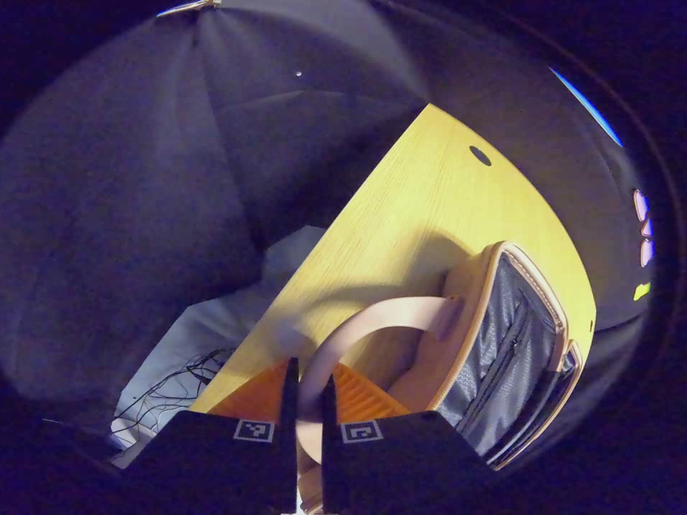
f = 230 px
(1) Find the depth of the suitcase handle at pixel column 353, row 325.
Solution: 12.1 cm.
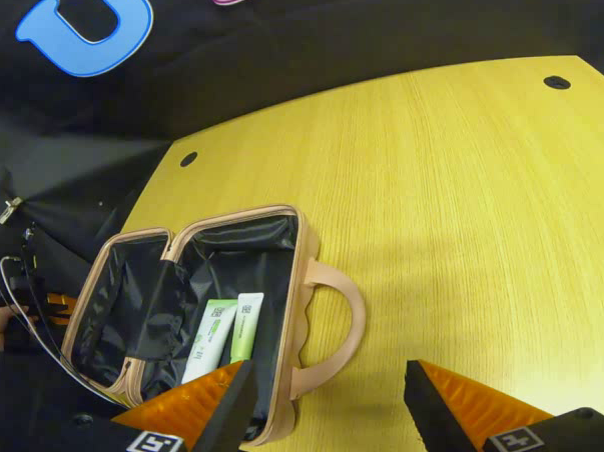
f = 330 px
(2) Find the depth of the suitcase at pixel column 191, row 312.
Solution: 43.8 cm.
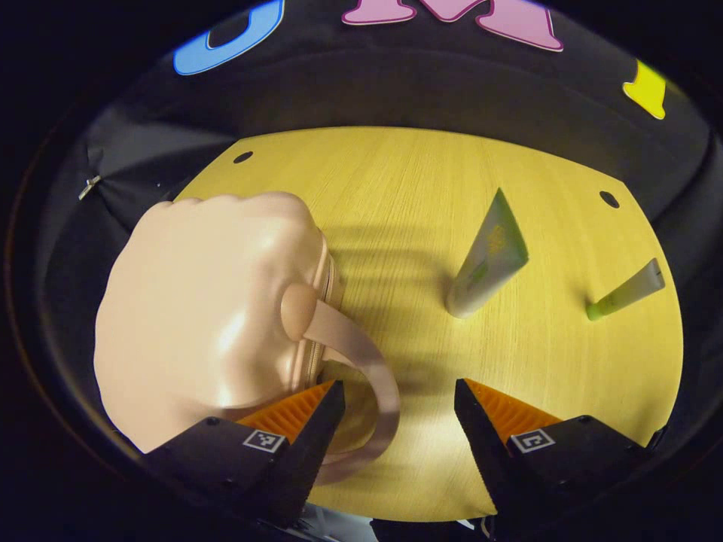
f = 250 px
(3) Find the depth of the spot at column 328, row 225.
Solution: 30.6 cm.
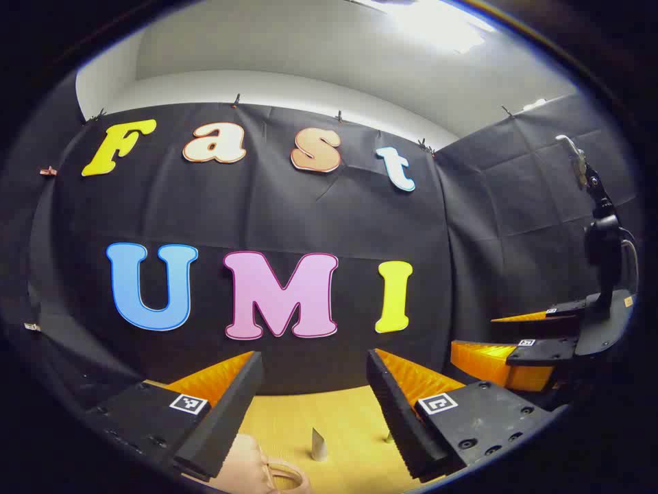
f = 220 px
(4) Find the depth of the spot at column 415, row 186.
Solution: 95.1 cm.
